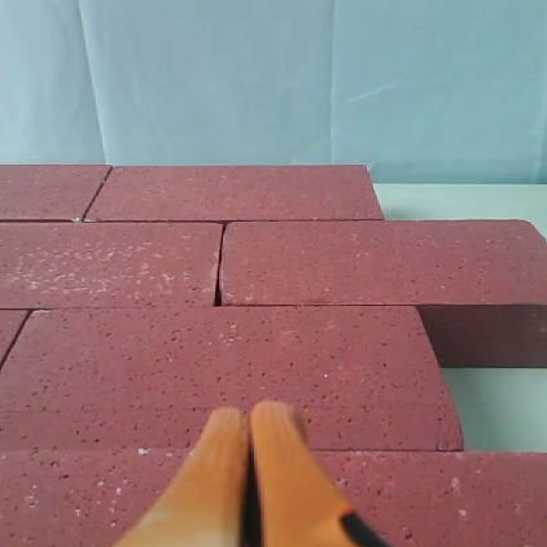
[INFO] the paved bricks at <221, 357> left/right of gripper: left
[INFO] fingers to the paved bricks at <221, 357> forward along the gripper's axis: 22 centimeters
